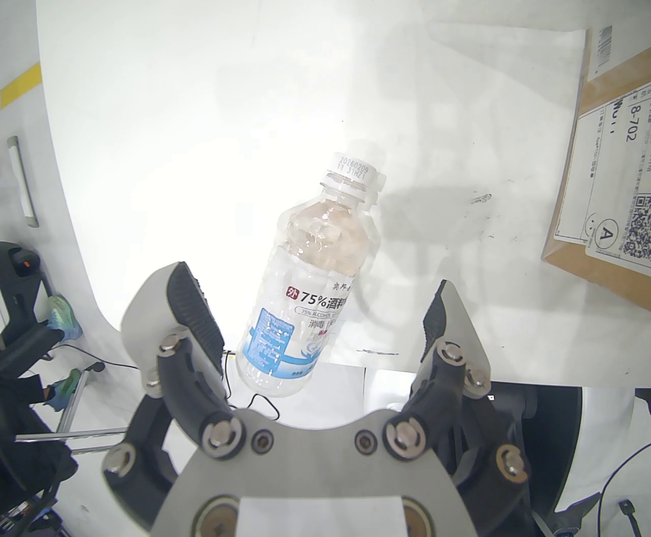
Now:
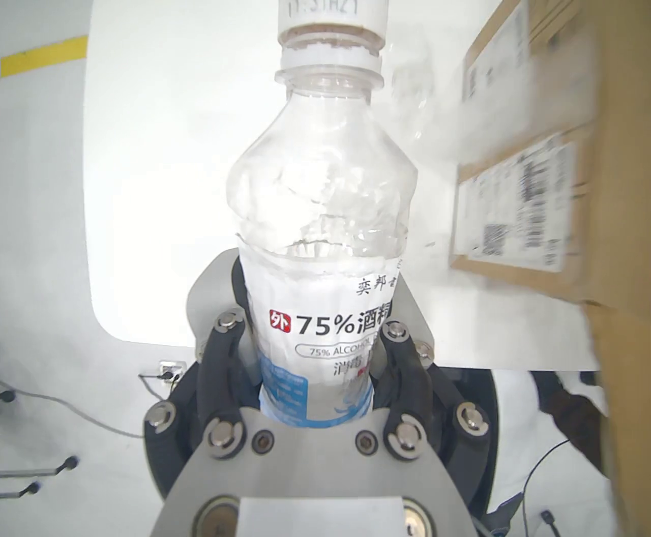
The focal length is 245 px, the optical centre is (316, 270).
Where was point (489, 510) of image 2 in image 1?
[557, 509]
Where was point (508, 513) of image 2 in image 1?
[580, 512]
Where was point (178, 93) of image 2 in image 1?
[121, 41]
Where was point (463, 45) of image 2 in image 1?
out of view
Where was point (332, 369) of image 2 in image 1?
moved
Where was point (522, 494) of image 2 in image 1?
[600, 494]
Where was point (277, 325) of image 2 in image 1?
moved
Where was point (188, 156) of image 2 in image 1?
[142, 118]
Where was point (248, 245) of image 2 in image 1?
moved
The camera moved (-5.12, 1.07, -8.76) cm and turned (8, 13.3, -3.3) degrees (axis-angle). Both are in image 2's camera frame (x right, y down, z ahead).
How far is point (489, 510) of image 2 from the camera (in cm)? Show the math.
Match in image 1: (557, 509)
Lens distortion: too large to triangulate
Estimated depth ≈ 60.9 cm
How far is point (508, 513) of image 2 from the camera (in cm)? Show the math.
Match in image 1: (580, 512)
Lens distortion: too large to triangulate
Estimated depth ≈ 61.1 cm
